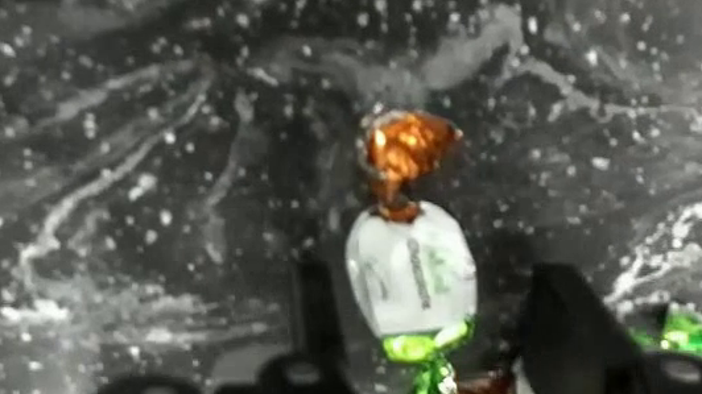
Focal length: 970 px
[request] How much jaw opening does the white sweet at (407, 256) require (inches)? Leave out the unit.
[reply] 0.8
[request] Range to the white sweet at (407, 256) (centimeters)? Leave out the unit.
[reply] 16.4
